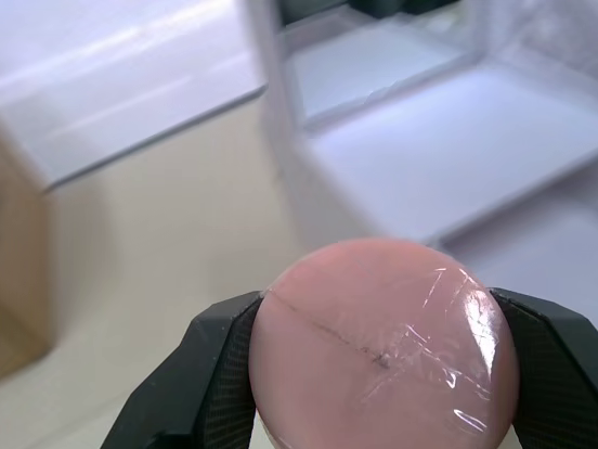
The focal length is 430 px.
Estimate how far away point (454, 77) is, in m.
0.299
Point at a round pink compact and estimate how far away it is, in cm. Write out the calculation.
Location: (385, 371)
Edges: (256, 400), (512, 343)
Size in the image = √((512 - 256)² + (400 - 343)²) = 262 px
Real size ≈ 4.9 cm
Depth = focal length · real size / size in the image = 430 · 4.9 / 262 = 8.0 cm
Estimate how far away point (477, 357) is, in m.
0.077
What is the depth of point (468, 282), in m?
0.085
